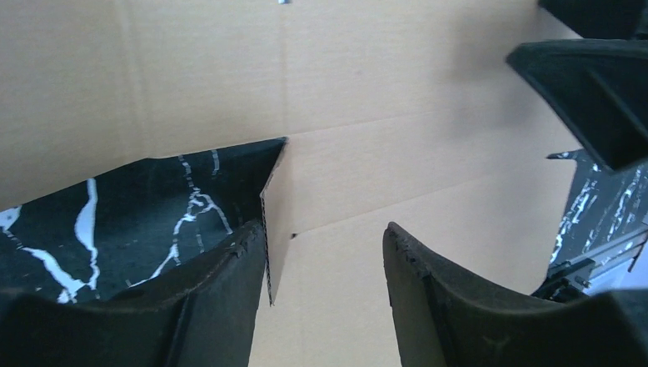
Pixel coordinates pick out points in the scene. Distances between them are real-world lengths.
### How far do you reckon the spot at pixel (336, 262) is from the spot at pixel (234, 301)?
Around 0.144 metres, point to point.

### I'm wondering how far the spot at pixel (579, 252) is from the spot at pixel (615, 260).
About 0.170 metres.

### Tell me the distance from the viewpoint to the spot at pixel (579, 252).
The camera is 0.473 metres from the spot at pixel (579, 252).

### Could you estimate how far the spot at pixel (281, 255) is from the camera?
0.193 metres or so.

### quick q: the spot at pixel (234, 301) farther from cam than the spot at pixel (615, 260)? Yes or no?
No

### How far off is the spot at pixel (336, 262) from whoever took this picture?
I'd estimate 0.237 metres.

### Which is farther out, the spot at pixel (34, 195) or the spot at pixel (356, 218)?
The spot at pixel (356, 218) is further.

